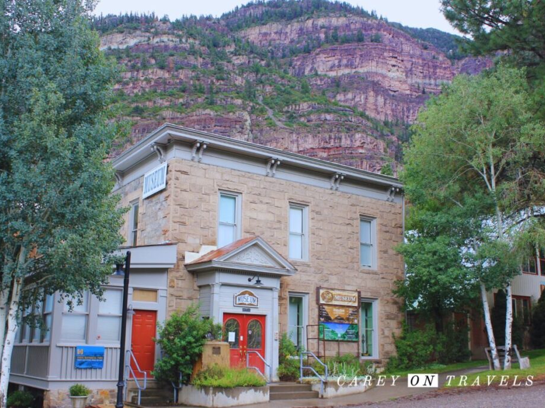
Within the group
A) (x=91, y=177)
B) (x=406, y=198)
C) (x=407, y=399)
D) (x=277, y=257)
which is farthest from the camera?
(x=406, y=198)

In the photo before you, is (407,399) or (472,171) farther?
(472,171)

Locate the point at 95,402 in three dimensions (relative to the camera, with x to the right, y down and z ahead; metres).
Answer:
(-4.71, 5.28, 16.50)

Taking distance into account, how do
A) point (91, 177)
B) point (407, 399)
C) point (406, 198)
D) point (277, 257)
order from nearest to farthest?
point (91, 177), point (407, 399), point (277, 257), point (406, 198)

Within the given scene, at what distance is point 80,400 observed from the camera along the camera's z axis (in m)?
15.9

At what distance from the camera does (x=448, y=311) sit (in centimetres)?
2560

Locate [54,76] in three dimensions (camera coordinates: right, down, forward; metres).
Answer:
(-5.08, -2.96, 14.41)

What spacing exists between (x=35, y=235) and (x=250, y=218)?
8851 mm

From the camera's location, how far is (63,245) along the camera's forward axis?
13.2m

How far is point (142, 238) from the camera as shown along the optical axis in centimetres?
2098

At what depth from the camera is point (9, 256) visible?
13.4 metres

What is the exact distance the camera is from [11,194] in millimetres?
13127

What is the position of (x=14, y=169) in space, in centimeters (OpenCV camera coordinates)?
(-556, -73, 1334)

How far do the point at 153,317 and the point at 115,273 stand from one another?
1.85 m

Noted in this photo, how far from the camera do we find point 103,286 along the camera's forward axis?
1767 cm

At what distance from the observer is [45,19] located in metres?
14.7

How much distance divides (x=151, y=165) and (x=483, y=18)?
14279 mm

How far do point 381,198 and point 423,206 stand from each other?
413 centimetres

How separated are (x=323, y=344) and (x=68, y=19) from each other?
13.2 m

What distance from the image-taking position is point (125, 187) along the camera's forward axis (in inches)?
912

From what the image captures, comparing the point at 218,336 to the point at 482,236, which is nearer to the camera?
the point at 218,336

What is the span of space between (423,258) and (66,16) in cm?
1397

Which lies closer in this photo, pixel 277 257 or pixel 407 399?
pixel 407 399
